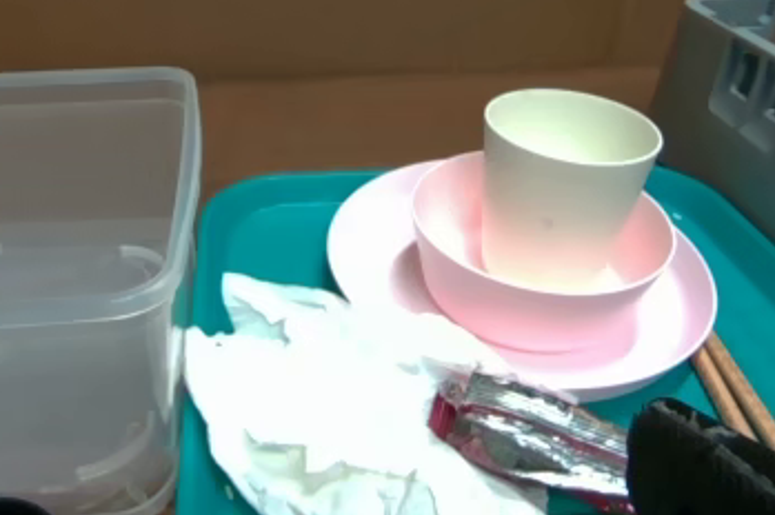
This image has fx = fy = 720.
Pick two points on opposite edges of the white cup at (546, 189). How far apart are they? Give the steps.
Actual size ≈ 6.5 cm
Edges: (485, 188), (641, 191)
Size in pixels = √((641 − 485)² + (191 − 188)²) = 156 px
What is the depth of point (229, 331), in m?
0.342
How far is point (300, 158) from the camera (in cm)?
50.2
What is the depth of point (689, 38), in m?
0.457
